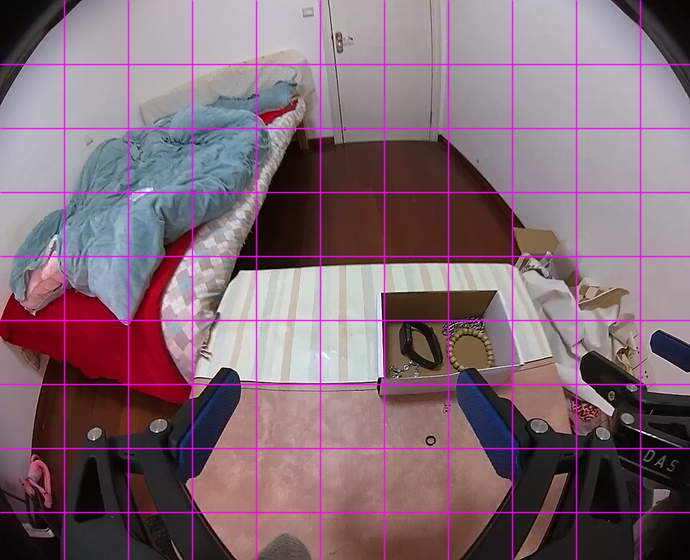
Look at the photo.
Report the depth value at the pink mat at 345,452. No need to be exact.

29 centimetres

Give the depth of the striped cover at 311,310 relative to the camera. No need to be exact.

43 centimetres

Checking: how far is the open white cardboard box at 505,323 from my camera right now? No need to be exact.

31 centimetres

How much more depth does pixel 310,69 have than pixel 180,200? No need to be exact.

108 centimetres

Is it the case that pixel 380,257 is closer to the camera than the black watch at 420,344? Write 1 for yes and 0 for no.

0

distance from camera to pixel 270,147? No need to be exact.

95 centimetres

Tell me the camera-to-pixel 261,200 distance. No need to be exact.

79 centimetres

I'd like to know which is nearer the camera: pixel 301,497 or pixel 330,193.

pixel 301,497

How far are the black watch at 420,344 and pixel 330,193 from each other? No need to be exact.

134 centimetres

